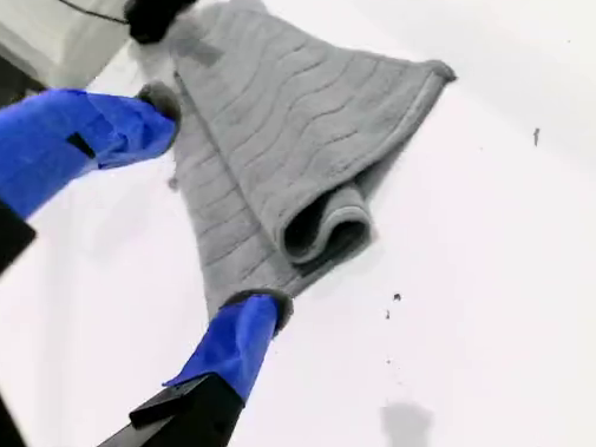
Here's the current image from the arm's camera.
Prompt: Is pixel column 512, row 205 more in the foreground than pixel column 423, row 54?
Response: Yes

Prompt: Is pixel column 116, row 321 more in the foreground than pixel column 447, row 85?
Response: No

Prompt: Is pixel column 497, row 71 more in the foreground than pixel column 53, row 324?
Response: Yes

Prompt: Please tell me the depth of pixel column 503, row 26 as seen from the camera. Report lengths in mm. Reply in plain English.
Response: I'd estimate 257 mm.

